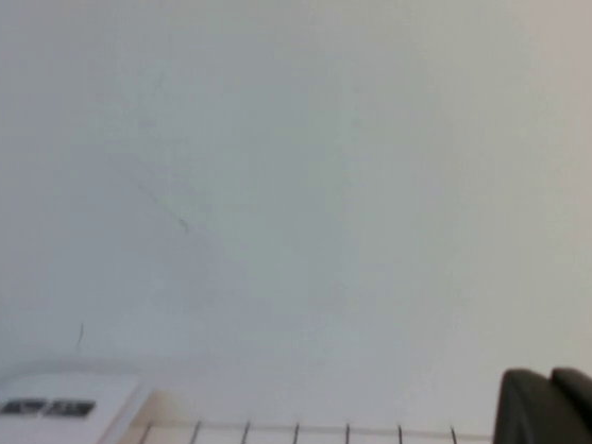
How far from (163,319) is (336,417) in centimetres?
19.2

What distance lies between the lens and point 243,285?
59.6 cm

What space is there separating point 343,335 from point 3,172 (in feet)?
1.135

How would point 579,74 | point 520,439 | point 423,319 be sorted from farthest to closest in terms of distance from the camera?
point 423,319 > point 579,74 > point 520,439

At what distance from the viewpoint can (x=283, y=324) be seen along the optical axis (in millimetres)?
601

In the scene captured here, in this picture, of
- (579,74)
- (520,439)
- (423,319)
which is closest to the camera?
(520,439)

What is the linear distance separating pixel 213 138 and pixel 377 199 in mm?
153

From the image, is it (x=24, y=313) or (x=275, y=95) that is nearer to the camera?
(x=275, y=95)

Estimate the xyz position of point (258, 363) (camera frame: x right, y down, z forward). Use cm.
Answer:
(-3.6, 13.6, 61.4)

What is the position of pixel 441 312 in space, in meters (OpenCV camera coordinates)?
(0.131, 0.082, 0.582)

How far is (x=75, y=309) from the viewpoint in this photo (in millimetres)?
619

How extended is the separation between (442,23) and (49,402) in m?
0.466

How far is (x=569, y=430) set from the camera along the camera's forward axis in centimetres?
9.2

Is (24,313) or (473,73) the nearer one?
(473,73)

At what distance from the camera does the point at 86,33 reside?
55.4 centimetres

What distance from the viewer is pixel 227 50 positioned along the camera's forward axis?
1.784 feet

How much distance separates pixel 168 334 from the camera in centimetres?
61.6

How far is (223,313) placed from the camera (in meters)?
0.605

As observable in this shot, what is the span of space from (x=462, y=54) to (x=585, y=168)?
0.138 m

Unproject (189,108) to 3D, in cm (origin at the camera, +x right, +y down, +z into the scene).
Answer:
(-9.2, -9.8, 56.0)

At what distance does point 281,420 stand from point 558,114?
37.2 centimetres

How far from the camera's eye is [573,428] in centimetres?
9.2

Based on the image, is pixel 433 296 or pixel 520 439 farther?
pixel 433 296
